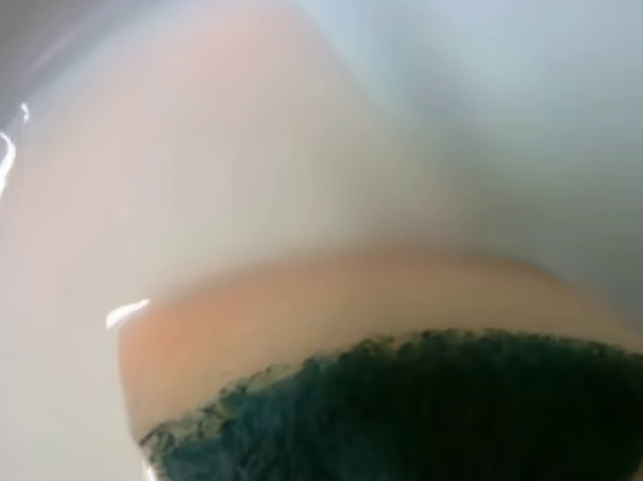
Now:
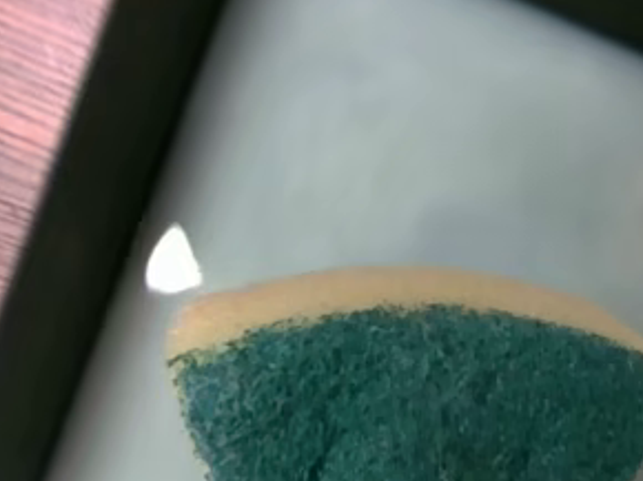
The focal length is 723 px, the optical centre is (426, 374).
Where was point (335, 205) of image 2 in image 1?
out of view
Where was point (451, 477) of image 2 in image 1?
moved
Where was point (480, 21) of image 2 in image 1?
out of view
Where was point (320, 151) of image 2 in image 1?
out of view
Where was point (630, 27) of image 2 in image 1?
out of view
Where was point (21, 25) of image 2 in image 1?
out of view
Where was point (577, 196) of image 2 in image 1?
out of view
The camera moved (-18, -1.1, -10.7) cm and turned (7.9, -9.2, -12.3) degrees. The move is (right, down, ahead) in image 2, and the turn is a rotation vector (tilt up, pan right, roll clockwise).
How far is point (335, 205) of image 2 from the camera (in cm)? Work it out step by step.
Same point in image 1: out of view, so can't triangulate
Depth by eye ≈ 19.2 cm
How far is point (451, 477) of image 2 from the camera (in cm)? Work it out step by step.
Same point in image 1: it moved, so can't triangulate
Depth by eye ≈ 7.7 cm
